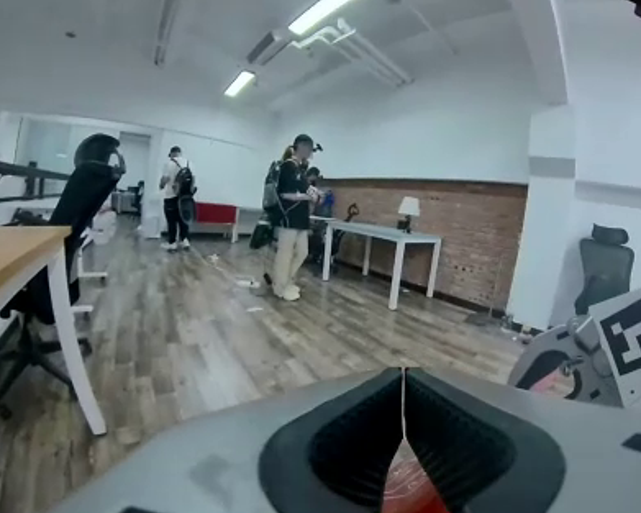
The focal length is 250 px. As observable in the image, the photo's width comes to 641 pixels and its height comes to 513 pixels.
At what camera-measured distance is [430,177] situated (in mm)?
2610

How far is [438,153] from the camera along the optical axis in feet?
8.218

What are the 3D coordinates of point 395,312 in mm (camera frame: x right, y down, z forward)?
(701, 545, 2273)

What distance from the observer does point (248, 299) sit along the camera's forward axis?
2383 millimetres

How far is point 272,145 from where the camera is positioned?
5.761 metres

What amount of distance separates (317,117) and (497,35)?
3.381 meters

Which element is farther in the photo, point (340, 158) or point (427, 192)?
point (340, 158)

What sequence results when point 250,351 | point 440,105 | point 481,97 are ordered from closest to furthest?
1. point 250,351
2. point 481,97
3. point 440,105

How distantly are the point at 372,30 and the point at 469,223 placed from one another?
2680mm

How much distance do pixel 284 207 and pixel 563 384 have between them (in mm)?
2488

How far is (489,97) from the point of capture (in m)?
1.940

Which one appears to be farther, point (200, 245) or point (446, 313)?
point (200, 245)

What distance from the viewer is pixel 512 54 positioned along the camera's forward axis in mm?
1650

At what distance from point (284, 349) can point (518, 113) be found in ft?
9.667

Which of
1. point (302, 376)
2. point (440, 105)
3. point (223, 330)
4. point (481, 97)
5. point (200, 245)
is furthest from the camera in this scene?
point (200, 245)

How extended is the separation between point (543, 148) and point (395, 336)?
202.5cm

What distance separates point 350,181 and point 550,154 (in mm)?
2871

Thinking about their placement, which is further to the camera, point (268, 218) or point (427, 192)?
point (427, 192)

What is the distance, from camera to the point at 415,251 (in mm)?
2905

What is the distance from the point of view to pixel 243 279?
2948 mm

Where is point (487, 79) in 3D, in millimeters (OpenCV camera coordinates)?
(1689, -1996, 1923)

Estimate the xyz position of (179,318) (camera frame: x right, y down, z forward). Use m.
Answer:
(-1.061, 0.453, 1.836)

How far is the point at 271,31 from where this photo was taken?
95.44 inches
